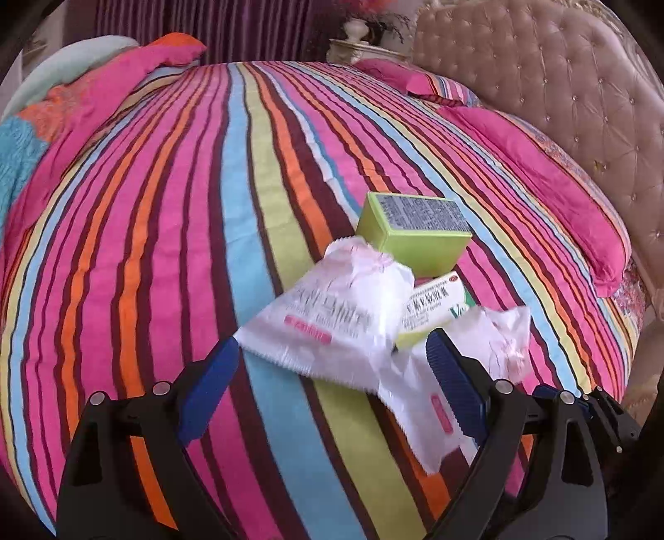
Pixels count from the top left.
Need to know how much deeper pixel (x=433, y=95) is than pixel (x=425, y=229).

55 cm

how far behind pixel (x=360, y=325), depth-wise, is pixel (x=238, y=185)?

13 cm

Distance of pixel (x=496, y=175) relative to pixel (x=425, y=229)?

42 cm

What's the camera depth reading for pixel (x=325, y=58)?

156 cm

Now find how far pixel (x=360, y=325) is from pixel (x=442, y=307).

8 cm

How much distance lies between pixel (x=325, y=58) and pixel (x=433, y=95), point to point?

145 cm

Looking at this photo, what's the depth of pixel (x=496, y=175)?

43 cm

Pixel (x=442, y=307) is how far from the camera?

17 cm

